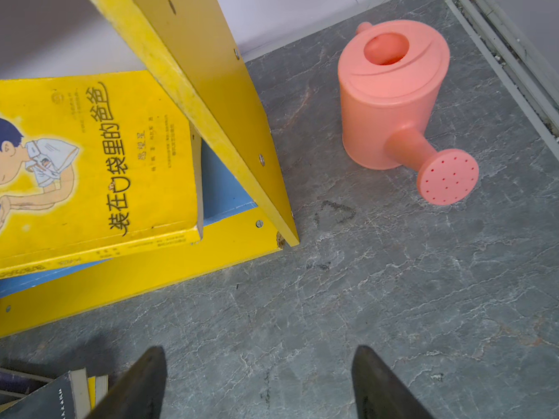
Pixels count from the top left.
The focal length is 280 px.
- Where is the pink watering can at (391,93) left-right relative to the gripper fingers, and how far? Answer in centimetres. Number only. Positive means left.
= -12.2
- Along the approach vector, what's the offset from the TCP to the pink watering can at (391,93)? Answer in centimetres. Number only.
= 20.1
- From the gripper's perspective, how far above or below its aim is the pink watering can at (391,93)? Answer in centimetres. Number only. Use signs: + is down.
= -5.4
